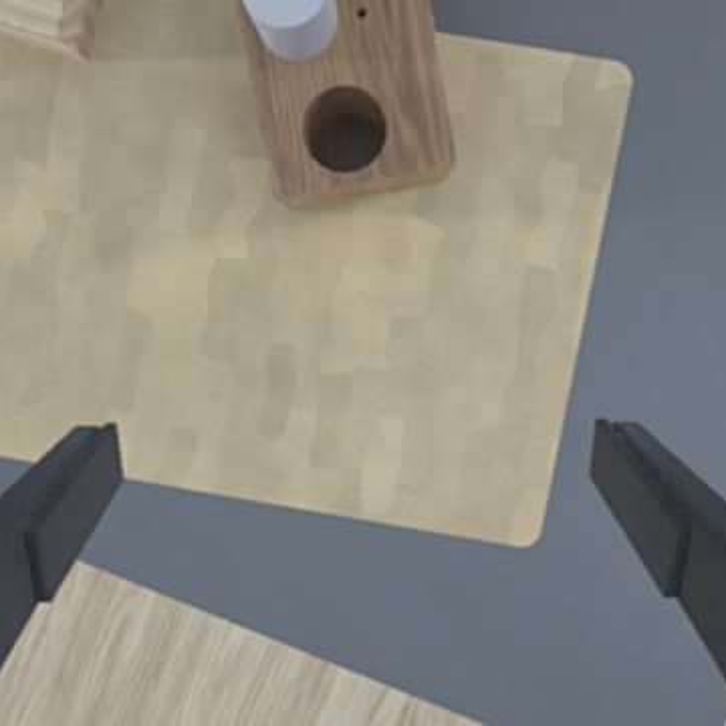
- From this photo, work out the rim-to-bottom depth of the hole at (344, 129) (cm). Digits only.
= 7
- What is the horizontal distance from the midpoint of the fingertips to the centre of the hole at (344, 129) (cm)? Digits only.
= 10
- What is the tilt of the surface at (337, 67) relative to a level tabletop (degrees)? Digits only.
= 0
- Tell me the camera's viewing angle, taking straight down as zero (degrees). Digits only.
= 7
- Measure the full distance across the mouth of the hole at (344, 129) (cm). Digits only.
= 4
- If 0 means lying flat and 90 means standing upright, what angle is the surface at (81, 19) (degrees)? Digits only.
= 90
